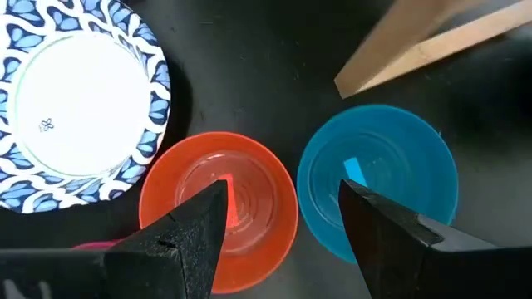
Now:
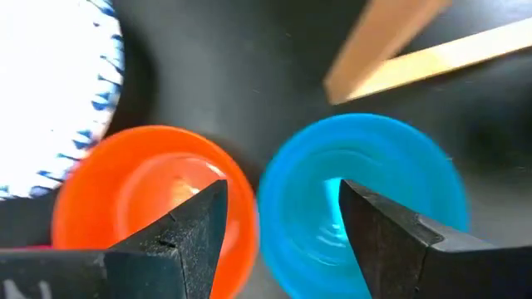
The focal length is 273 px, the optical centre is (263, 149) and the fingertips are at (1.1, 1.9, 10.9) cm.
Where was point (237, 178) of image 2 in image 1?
[274, 166]
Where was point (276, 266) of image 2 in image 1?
[317, 232]
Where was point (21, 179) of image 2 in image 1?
[101, 186]
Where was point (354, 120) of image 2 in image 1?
[365, 111]
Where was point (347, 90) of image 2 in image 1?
[357, 88]
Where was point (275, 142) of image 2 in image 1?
[300, 134]
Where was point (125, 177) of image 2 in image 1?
[182, 176]
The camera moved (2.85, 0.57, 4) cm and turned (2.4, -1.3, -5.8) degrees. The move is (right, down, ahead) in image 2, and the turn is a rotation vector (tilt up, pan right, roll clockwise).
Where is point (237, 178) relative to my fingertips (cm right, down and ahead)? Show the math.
In image 1: (274, 166)
Lens distortion: small
Without the rotation = (274, 166) rotated by (-2.4, 1.3, 5.8) degrees = (278, 179)
Shift in x = 278 - 237 = 41 px
Pixels from centre = 278 - 263 = 15 px
Depth = (focal length · move right - pixels from centre · move ahead) / shift = (273 · 2.85 - 15 · 4) / 41 = (778.05 - 60) / 41 = 718.05 / 41 = 17.5 cm
Right of the camera = (x - centre x) · depth / focal length = (237 - 263) · 17.5 / 273 = -1.7 cm
Down from the camera = (y - centre y) · depth / focal length = (178 - 149) · 17.5 / 273 = 1.9 cm
Offset = (right, down, depth) - fingertips = (-1.7, 1.9, 17.5) - (1.1, 1.9, 10.9) = (-2.8, 0.0, 6.6) cm
Is that point where the fingertips would close? no
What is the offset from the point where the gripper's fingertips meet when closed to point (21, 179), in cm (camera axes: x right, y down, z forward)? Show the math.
In image 1: (101, 186)
Lens distortion: small
Without the rotation = (101, 186) rotated by (-2.4, 1.3, 5.8) degrees = (105, 181)
Shift in x = 105 - 21 = 84 px
Pixels from centre = 105 - 263 = -158 px
Depth = (focal length · move right - pixels from centre · move ahead) / shift = (273 · 2.85 - (-158) · 4) / 84 = (778.05 - (-632)) / 84 = 1410.05 / 84 = 16.8 cm
Right of the camera ≈ -15.2 cm
Down from the camera ≈ 1.9 cm
Offset = (right, down, depth) - fingertips = (-15.2, 1.9, 16.8) - (1.1, 1.9, 10.9) = (-16.3, 0.0, 5.9) cm
Is that point where the fingertips would close? no
